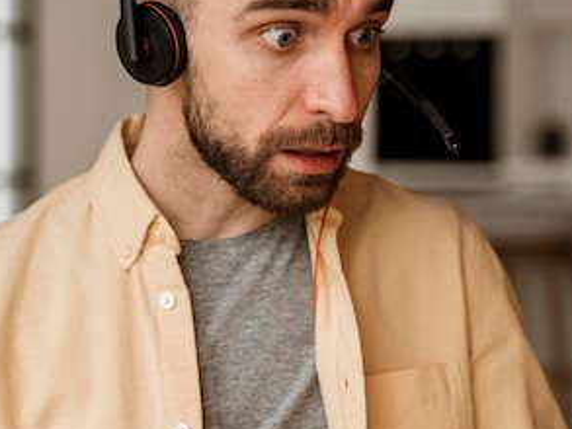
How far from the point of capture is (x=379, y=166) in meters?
8.58

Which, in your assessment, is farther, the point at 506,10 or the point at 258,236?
the point at 506,10

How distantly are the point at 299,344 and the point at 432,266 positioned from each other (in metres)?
0.17

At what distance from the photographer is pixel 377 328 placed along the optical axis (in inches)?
69.2

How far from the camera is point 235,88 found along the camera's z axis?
160cm

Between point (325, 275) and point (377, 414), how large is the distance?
0.46 ft

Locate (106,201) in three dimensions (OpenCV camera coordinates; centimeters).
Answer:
(-16, -1, 169)

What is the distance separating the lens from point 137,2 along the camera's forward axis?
1.66 m

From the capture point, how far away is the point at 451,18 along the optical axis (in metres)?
8.40

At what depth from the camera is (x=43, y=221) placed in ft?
5.59

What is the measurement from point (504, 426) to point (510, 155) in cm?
687

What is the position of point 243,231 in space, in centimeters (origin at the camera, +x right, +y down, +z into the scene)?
(-4, 2, 174)

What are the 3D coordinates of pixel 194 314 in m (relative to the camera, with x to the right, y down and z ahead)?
(-0.08, 0.09, 1.68)

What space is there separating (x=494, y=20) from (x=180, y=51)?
6.83 m

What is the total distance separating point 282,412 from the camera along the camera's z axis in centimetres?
167

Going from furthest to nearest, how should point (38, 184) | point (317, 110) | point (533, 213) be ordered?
point (38, 184), point (533, 213), point (317, 110)

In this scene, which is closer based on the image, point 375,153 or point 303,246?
point 303,246

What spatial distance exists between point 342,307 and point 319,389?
0.08 metres

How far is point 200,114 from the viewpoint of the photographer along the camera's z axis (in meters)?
1.64

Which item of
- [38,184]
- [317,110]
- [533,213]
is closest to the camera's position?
[317,110]

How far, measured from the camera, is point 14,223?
1.70 metres

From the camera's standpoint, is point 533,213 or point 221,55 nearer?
point 221,55

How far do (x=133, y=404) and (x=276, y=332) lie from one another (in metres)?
0.16
